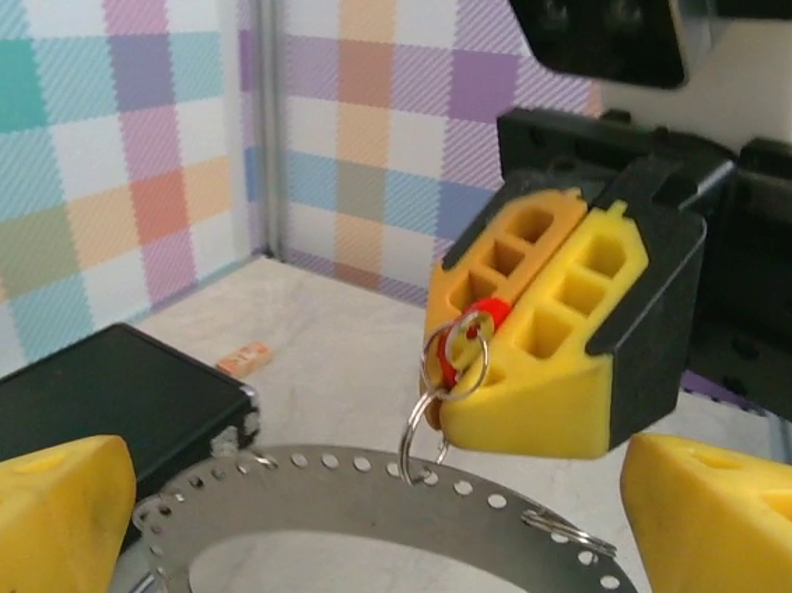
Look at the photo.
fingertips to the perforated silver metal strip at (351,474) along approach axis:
3.0 cm
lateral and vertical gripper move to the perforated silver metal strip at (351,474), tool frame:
left by 0.5 cm and down by 3.4 cm
